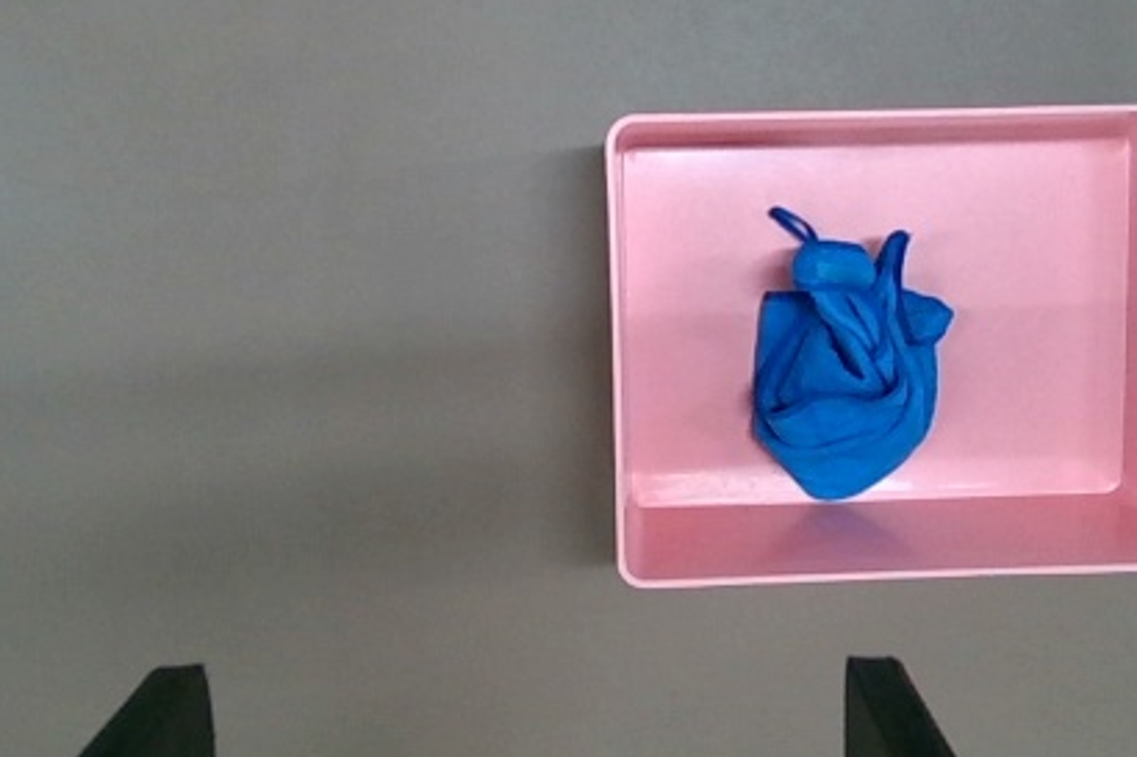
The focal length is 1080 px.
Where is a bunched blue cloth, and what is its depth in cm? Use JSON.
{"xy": [844, 400], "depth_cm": 60.2}
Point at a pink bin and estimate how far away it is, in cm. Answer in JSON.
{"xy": [930, 120], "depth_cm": 54.8}
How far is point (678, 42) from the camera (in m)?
0.62
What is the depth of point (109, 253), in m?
0.63
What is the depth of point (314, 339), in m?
0.64
